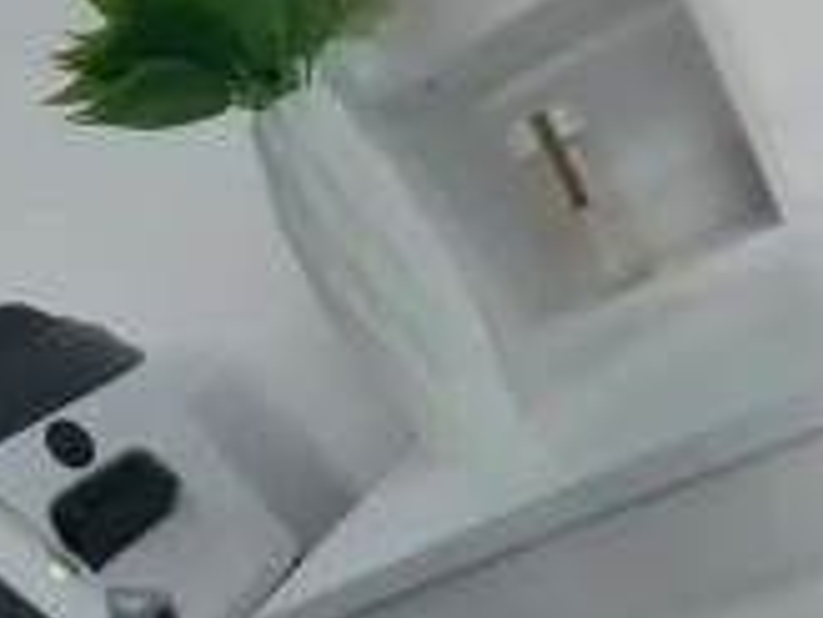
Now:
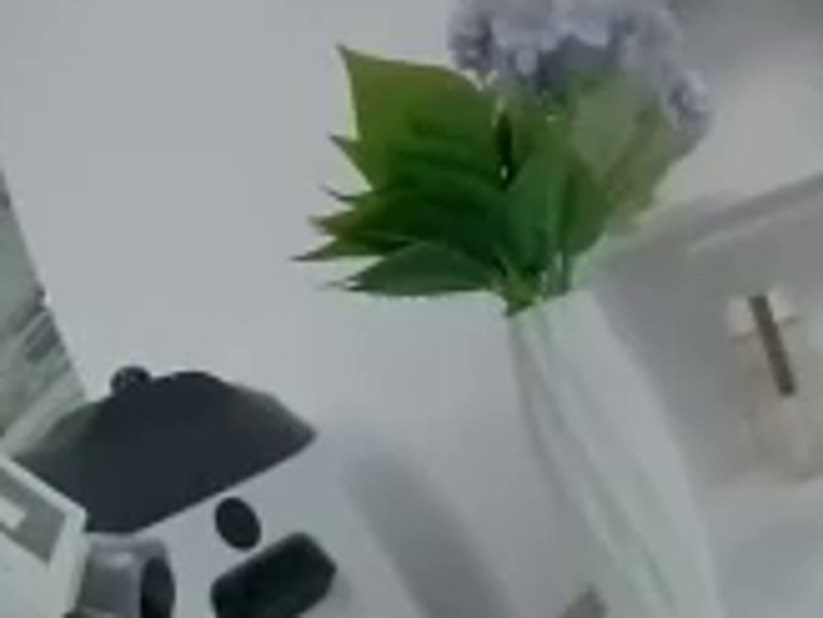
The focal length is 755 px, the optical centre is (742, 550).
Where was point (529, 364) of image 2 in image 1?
[276, 164]
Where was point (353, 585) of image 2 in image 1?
[201, 498]
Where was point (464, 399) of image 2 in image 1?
[291, 302]
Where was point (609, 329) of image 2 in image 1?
[362, 136]
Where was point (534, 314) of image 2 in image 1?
[274, 117]
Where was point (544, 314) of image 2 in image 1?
[283, 115]
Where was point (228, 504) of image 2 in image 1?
[58, 426]
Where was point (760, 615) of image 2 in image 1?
[553, 395]
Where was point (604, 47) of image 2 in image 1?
out of view
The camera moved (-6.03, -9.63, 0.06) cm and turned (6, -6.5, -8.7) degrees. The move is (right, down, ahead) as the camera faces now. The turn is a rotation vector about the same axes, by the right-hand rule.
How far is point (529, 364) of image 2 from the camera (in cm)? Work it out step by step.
Match in image 1: (276, 164)
Lens distortion: too large to triangulate
Depth by eye ≈ 36.8 cm
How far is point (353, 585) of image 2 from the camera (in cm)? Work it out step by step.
Match in image 1: (201, 498)
Lens distortion: too large to triangulate
Depth by eye ≈ 78.4 cm
